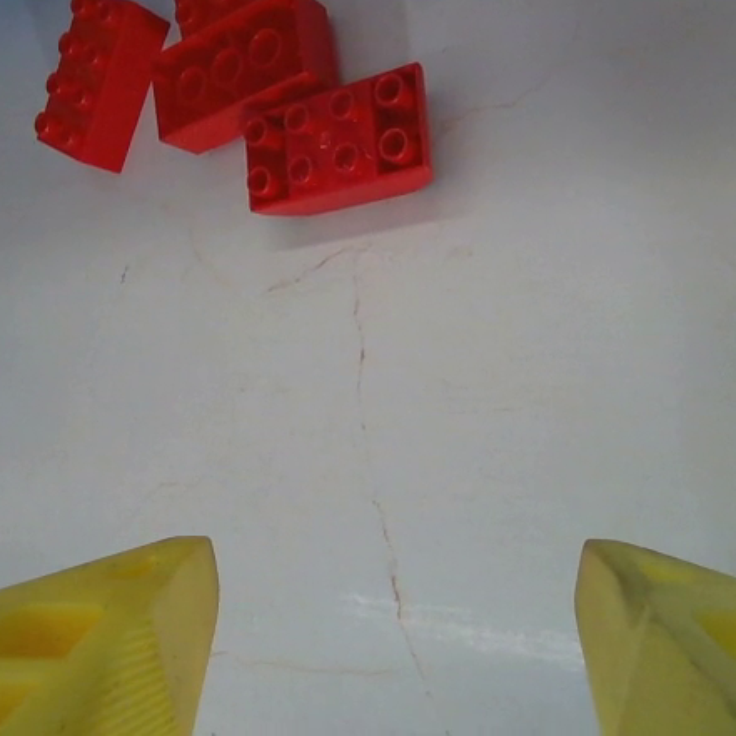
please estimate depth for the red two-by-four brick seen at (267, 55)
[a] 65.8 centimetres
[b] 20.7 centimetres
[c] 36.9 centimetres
b
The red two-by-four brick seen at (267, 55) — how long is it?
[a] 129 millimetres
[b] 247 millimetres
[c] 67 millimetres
c
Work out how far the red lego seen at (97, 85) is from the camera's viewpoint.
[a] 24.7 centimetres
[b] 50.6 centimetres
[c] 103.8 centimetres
a
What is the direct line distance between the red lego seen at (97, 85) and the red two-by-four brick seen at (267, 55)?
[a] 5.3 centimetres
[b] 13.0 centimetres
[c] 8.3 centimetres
c
